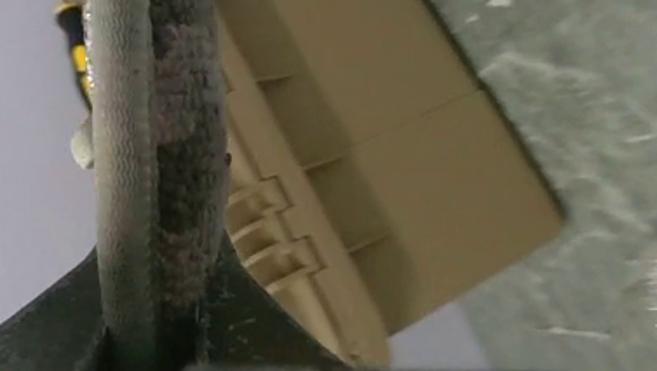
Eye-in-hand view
**Question:** distance camera the spot at pixel column 598, row 51
In cm, please.
**Answer:** 42.5 cm

**Question:** What's the depth of the spot at pixel column 345, row 0 in this frame? In cm, please.
**Answer:** 51.3 cm

**Question:** Range to the spot at pixel column 372, row 164? In cm, please.
**Answer:** 47.8 cm

**Question:** Is it the spot at pixel column 230, row 354 or the spot at pixel column 286, row 249 that's closer to the camera?
**Answer:** The spot at pixel column 230, row 354

